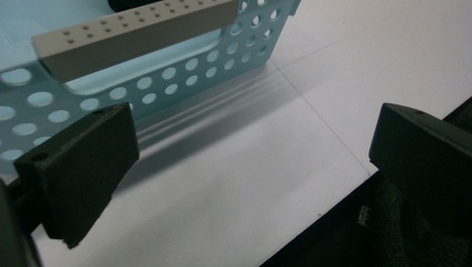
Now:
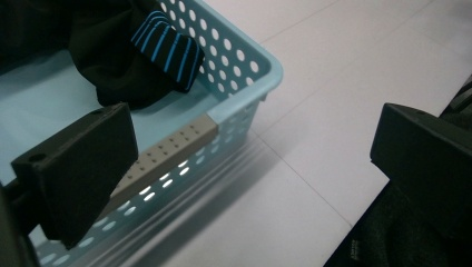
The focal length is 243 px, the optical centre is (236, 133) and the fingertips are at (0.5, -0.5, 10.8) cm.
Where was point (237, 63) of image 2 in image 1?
out of view
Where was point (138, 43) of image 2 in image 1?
out of view
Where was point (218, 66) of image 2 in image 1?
out of view
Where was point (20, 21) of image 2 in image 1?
out of view
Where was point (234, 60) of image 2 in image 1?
out of view
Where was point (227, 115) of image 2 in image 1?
out of view
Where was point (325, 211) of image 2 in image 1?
[342, 154]
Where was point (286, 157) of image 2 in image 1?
[306, 94]
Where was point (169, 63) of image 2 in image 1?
out of view
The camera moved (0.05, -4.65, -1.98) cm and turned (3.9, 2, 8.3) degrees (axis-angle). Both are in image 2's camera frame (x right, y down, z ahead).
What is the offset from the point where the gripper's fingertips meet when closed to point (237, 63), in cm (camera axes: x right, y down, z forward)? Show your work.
Same point in image 1: out of view, so can't triangulate
Estimated depth ≈ 18.6 cm
Right of the camera = (x - centre x) * depth / focal length = (237 - 236) * 18.6 / 243 = 0.1 cm
Down from the camera = (y - centre y) * depth / focal length = (63 - 133) * 18.6 / 243 = -5.4 cm
From the fingertips = (right, down, depth) - fingertips = (0.1, -5.4, 18.6) - (0.5, -0.5, 10.8) = (-0.4, -4.9, 7.8) cm
Between the fingers? no
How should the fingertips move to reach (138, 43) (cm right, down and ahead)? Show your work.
Same point in image 1: out of view, so can't triangulate
Estimated depth ≈ 19.7 cm
Right of the camera = (x - centre x) * depth / focal length = (138 - 236) * 19.7 / 243 = -7.9 cm
Down from the camera = (y - centre y) * depth / focal length = (43 - 133) * 19.7 / 243 = -7.3 cm
From the fingertips = (right, down, depth) - fingertips = (-7.9, -7.3, 19.7) - (0.5, -0.5, 10.8) = (-8.4, -6.8, 8.9) cm
Between the fingers? no
